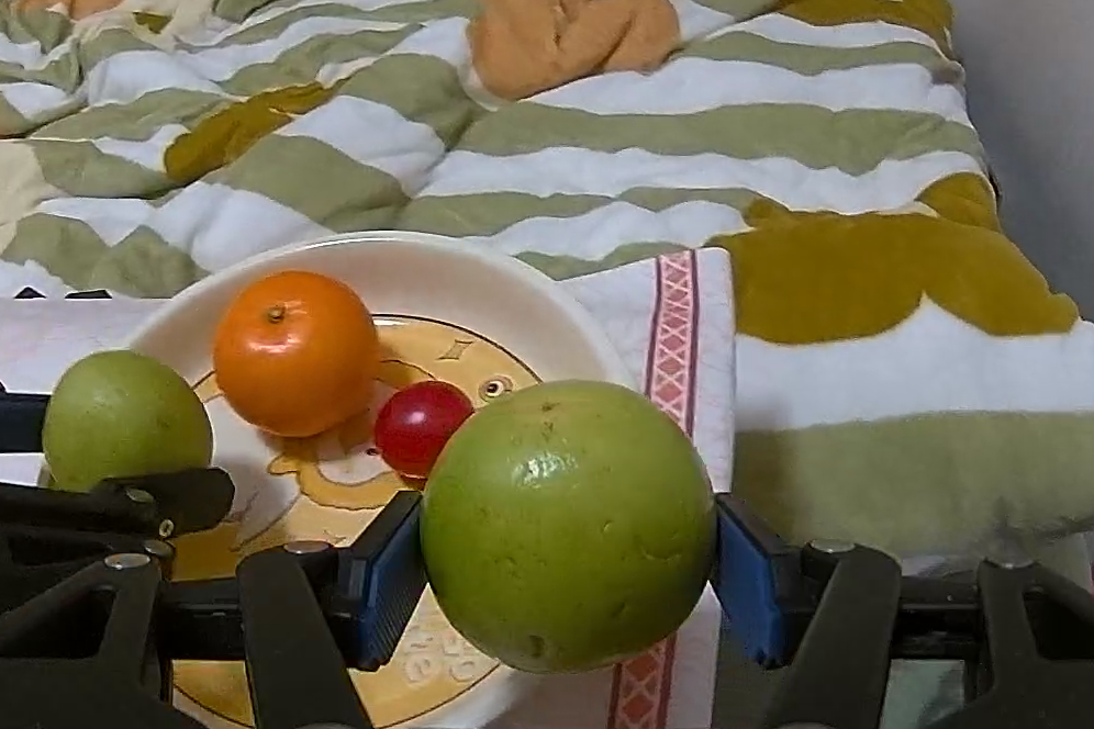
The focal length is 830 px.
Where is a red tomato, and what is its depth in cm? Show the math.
Location: (420, 414)
Edge pixels: (387, 464), (445, 383)
Size in pixels = √((445 - 387)² + (464 - 383)²) = 100 px
True size ≈ 3.2 cm
Depth = focal length · true size / size in pixels = 830 · 3.2 / 100 = 26.6 cm
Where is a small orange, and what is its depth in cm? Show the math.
Location: (298, 345)
Edge pixels: (276, 435), (317, 274)
Size in pixels = √((317 - 276)² + (435 - 274)²) = 166 px
True size ≈ 5.5 cm
Depth = focal length · true size / size in pixels = 830 · 5.5 / 166 = 27.5 cm
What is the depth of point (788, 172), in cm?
65.1
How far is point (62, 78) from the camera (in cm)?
87.7
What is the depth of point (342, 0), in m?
0.962
